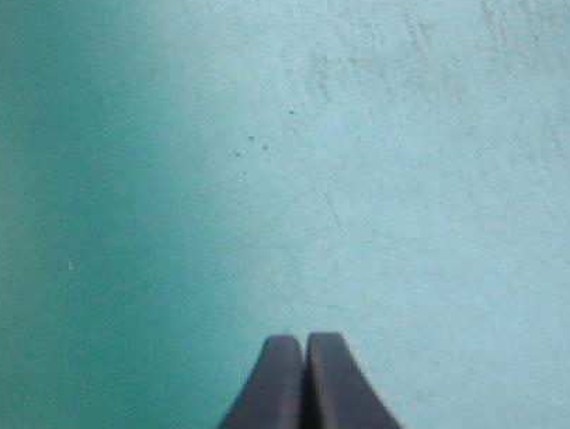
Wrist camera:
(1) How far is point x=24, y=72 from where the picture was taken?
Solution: 0.439 m
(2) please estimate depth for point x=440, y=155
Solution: 0.407 m
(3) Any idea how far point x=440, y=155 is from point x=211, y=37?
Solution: 0.164 m
